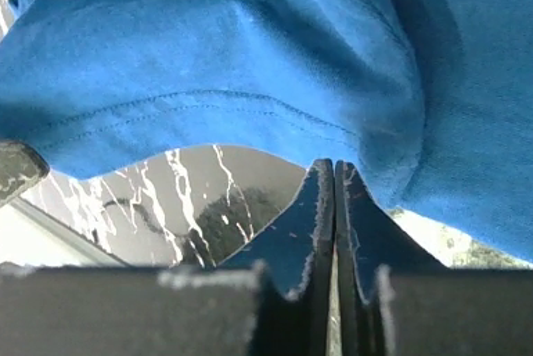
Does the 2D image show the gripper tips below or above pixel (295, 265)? In the 2D image, the gripper tips are above pixel (295, 265).
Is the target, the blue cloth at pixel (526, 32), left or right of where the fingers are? I'd say right.
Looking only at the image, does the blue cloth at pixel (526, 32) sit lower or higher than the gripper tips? In the image, the blue cloth at pixel (526, 32) appears higher than the gripper tips.
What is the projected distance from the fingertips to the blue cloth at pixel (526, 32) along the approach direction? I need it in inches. The blue cloth at pixel (526, 32) is 0.5 inches ahead.
